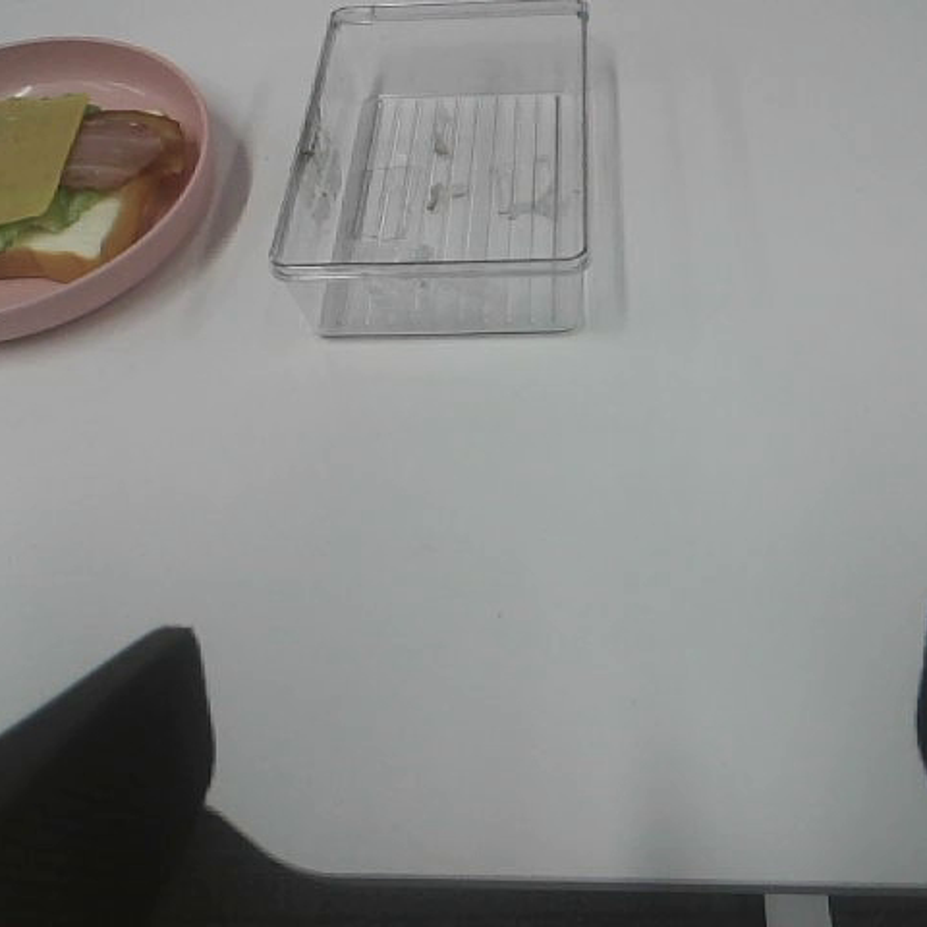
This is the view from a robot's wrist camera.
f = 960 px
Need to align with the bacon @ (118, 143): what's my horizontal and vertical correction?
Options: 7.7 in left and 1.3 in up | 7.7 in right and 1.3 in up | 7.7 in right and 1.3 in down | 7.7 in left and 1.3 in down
7.7 in left and 1.3 in up
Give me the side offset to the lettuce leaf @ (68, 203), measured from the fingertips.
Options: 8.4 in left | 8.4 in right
8.4 in left
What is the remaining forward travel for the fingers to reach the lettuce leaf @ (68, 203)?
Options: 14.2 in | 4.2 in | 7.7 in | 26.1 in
14.2 in
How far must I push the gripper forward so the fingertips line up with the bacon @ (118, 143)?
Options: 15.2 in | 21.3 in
15.2 in
